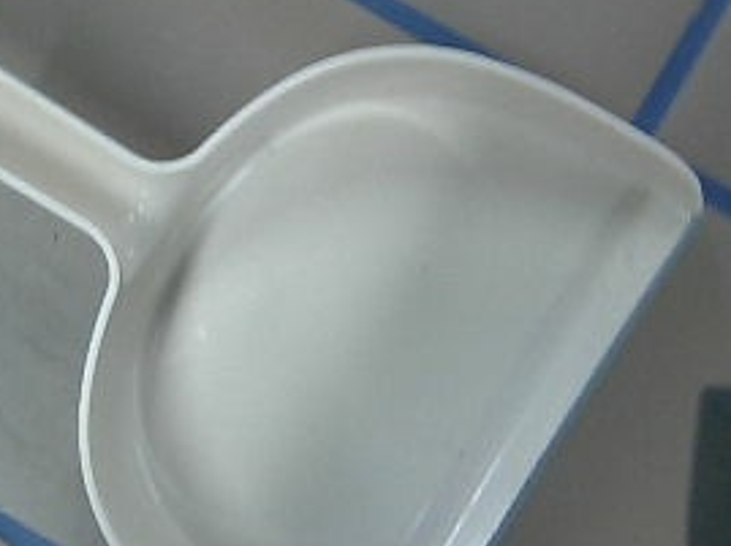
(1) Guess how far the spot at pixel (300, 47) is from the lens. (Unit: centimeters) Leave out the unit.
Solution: 46.9
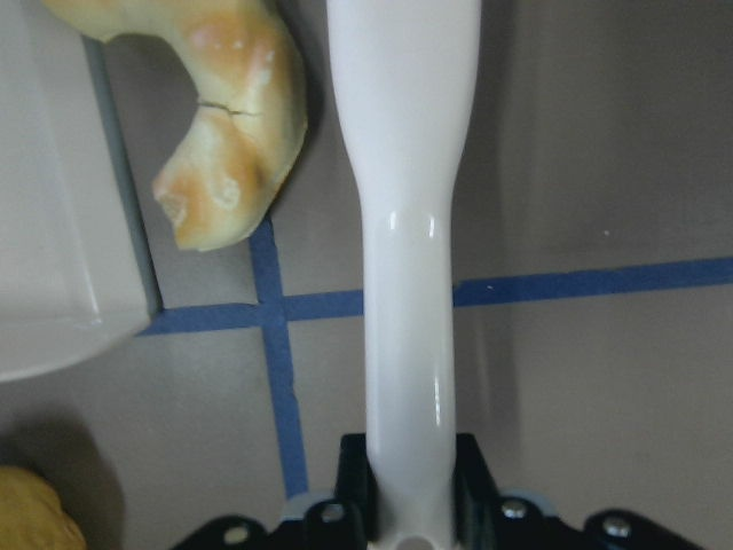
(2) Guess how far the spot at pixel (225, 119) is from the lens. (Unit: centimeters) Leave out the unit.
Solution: 15.8
